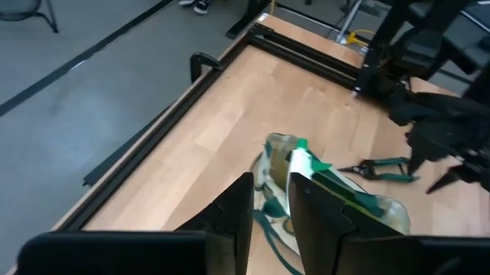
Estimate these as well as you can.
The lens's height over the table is 16.4 inches.
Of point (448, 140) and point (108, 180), point (448, 140) is higher.
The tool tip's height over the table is 12.5 inches.
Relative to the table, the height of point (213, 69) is 0.7 inches.
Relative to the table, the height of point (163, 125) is 0.7 inches.
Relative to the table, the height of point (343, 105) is 0.0 inches.
